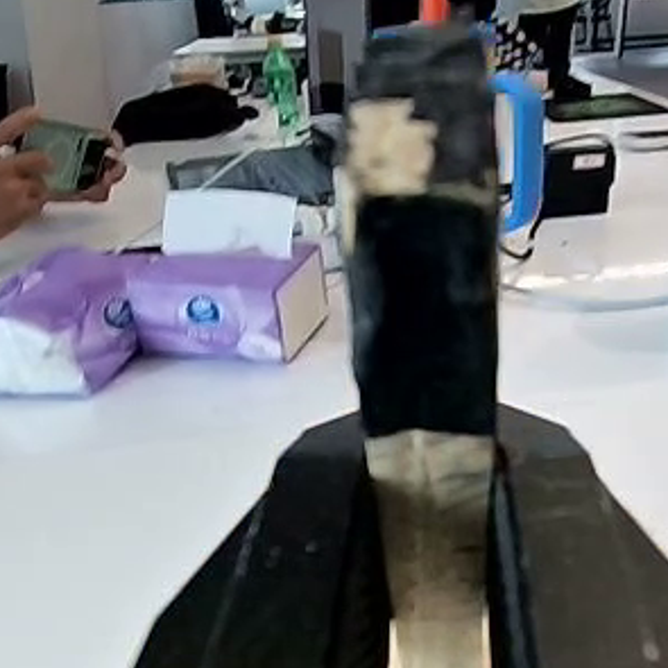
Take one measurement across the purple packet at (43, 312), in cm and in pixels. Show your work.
Actual size ≈ 10.5 cm
Endpoints: (43, 257), (43, 395)
Size in the image = 395 - 257 = 138 px
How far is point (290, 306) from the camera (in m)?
0.505
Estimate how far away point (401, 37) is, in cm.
6.5
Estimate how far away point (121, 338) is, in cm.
50.8
